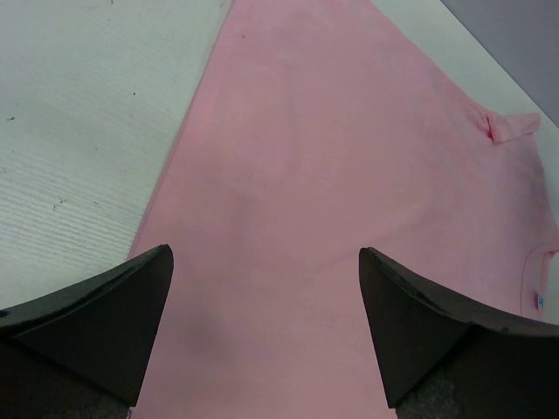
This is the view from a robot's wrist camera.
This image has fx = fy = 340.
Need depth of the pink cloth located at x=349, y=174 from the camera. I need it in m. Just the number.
0.338
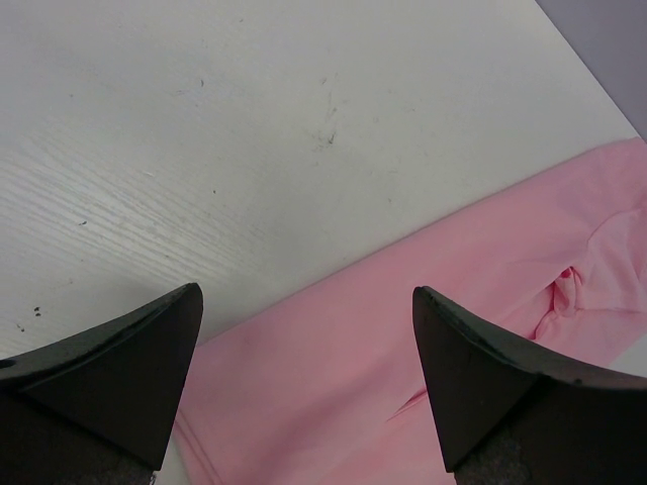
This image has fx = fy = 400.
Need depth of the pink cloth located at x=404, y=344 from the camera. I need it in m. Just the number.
0.318
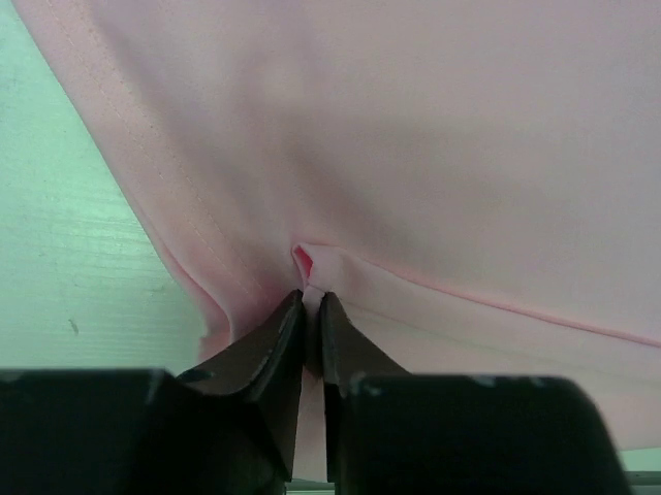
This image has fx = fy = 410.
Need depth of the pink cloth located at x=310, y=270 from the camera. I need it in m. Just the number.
0.146
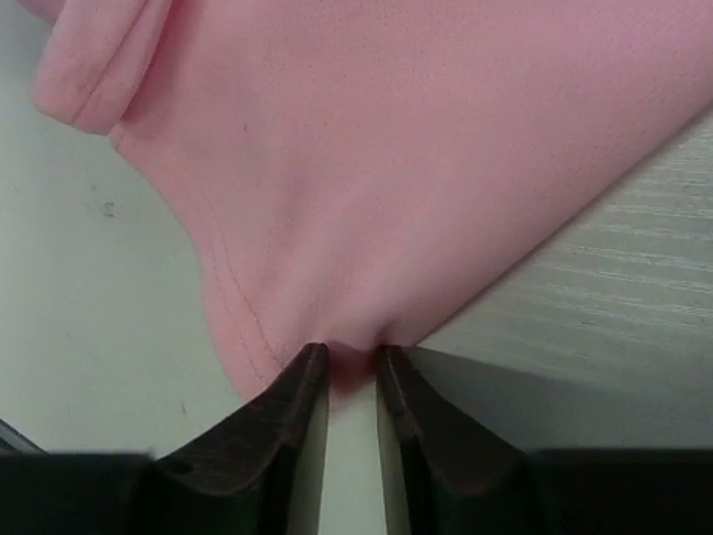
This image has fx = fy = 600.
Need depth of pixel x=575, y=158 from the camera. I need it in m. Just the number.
0.109
